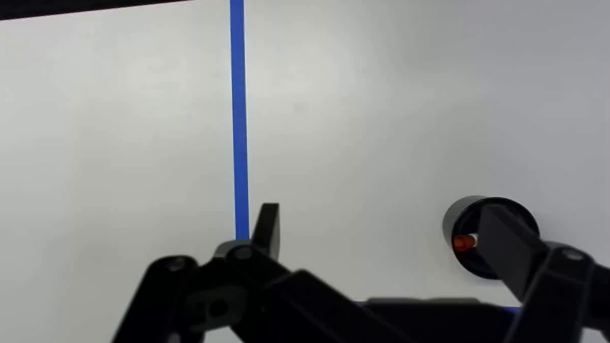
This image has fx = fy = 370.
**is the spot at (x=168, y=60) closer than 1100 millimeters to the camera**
Yes

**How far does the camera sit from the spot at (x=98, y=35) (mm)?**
661

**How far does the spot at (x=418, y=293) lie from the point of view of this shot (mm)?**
565

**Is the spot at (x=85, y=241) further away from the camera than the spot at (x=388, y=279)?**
Yes

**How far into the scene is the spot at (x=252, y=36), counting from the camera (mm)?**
608

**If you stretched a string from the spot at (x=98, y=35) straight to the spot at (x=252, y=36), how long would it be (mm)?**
283

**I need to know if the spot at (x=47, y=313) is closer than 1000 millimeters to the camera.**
Yes

